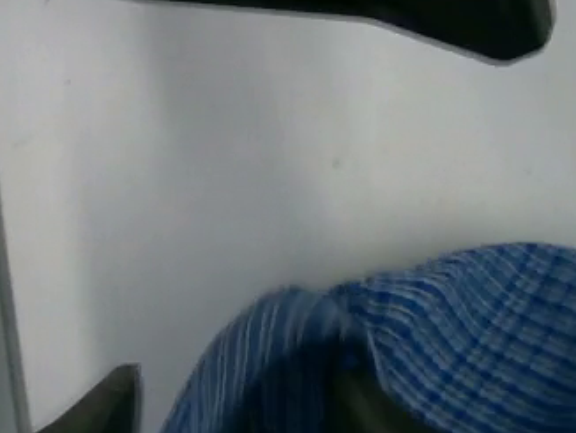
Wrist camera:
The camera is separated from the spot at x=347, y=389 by 128 mm.
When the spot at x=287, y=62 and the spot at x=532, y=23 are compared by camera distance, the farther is the spot at x=287, y=62.
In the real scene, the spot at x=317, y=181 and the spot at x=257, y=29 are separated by 76 mm, point to point.
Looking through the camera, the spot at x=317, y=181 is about 293 mm away.
